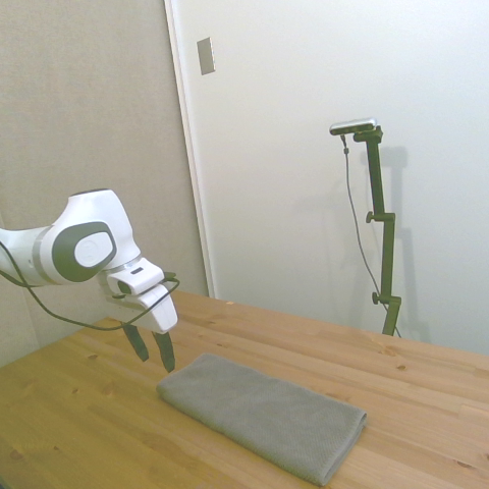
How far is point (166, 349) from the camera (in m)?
0.722
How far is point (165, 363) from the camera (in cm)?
72.6
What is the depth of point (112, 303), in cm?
76.1
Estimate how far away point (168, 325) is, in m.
0.668
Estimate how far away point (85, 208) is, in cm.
63.0
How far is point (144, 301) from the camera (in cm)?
65.1
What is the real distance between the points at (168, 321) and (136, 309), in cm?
7.1
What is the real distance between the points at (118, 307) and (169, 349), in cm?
12.4
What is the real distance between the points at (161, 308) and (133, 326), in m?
0.152
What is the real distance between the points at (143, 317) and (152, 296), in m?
0.059
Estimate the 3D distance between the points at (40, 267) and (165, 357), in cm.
26.9
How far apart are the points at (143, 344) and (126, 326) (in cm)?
5.3
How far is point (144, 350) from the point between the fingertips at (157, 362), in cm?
4.2
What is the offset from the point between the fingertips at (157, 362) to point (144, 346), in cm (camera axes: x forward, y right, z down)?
2.5, -3.0, -2.3
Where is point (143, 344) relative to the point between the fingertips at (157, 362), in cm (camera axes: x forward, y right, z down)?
2.3, -3.2, -2.7
